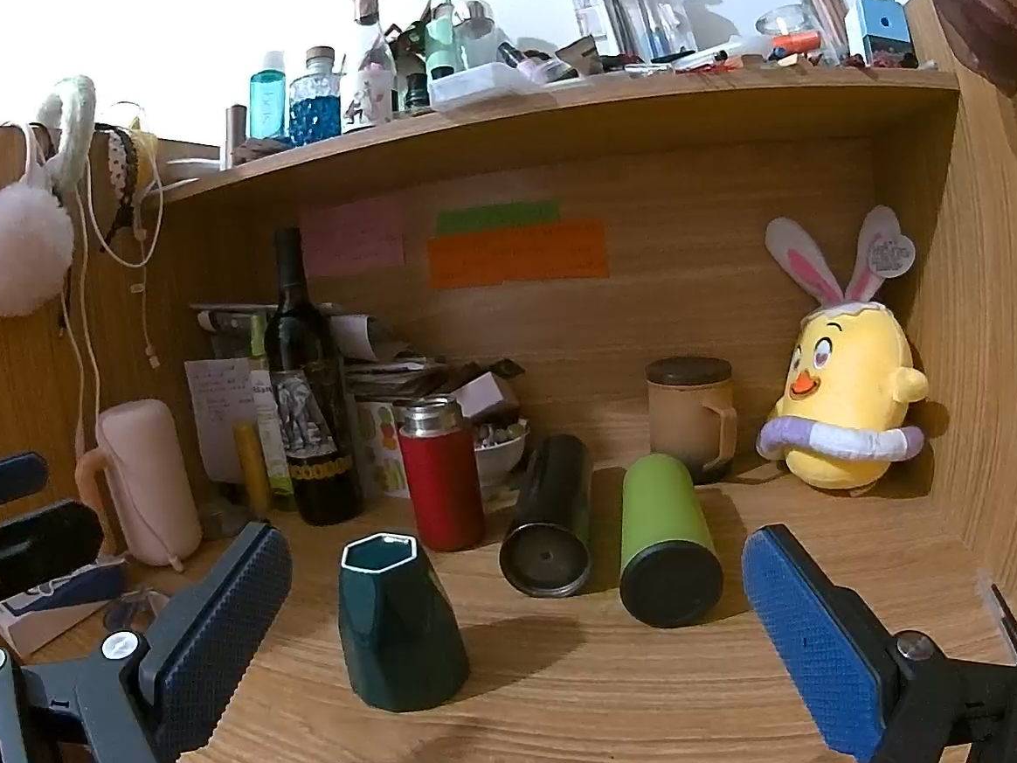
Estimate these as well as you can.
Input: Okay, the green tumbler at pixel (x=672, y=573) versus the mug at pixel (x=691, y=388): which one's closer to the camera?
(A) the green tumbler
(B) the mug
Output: A
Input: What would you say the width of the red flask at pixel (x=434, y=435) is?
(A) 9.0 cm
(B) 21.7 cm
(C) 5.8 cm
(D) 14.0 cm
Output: C
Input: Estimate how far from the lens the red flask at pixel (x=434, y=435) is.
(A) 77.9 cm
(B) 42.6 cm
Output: B
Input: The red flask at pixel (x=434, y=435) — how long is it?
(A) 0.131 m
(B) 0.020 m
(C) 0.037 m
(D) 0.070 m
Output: A
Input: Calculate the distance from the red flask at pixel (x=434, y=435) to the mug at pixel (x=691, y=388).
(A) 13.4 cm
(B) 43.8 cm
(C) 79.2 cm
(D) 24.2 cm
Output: D
